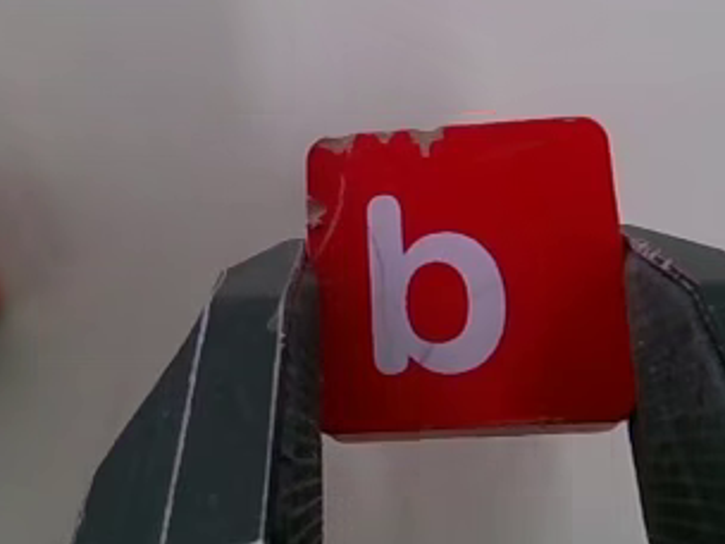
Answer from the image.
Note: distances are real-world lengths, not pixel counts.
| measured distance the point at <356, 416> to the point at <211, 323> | 0.023 m |
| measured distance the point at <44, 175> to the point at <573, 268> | 0.077 m |
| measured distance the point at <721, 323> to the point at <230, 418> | 0.038 m |
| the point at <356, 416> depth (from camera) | 0.096 m |
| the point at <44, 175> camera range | 0.132 m |
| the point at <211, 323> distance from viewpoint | 0.079 m |
